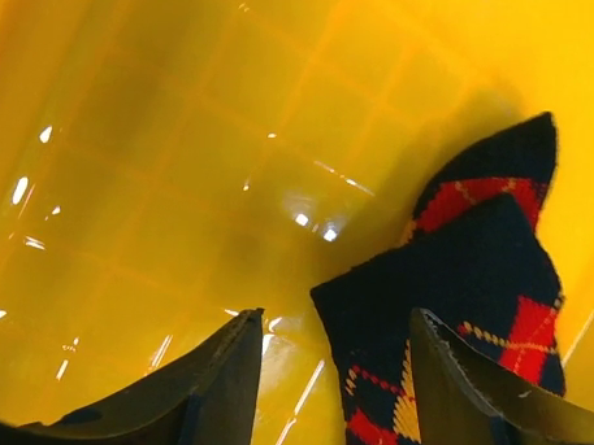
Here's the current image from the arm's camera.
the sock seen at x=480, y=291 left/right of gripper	right
